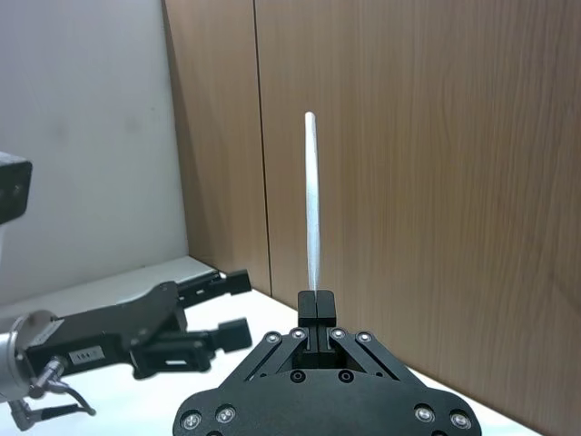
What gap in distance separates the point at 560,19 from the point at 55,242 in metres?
0.936

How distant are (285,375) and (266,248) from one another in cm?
60.0

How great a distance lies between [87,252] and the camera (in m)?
0.844

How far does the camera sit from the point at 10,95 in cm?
70.2

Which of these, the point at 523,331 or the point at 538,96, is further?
the point at 523,331

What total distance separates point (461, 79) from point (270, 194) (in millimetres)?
375

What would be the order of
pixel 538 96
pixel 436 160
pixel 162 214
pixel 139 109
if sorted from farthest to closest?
pixel 162 214 → pixel 139 109 → pixel 436 160 → pixel 538 96

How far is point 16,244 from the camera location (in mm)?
755

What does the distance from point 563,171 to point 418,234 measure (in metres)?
0.163

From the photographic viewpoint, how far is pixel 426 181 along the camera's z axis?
0.414m

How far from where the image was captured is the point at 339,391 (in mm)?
95

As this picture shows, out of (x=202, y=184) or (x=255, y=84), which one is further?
(x=202, y=184)

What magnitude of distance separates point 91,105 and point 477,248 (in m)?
0.817

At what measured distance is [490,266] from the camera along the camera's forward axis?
378 mm

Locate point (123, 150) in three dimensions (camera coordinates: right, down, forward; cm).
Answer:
(-40.5, -16.2, 84.8)

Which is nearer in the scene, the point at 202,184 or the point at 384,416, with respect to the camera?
the point at 384,416

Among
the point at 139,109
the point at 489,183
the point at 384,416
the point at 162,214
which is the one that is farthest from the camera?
the point at 162,214

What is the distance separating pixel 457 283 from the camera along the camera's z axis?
41.0 cm

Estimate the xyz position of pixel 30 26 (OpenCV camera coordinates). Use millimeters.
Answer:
(-519, -379, 702)

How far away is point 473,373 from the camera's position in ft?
1.375

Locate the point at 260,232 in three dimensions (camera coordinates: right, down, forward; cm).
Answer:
(-6.3, 3.0, 70.6)

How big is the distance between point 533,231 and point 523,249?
2.1 centimetres

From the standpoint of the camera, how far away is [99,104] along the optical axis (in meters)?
0.799
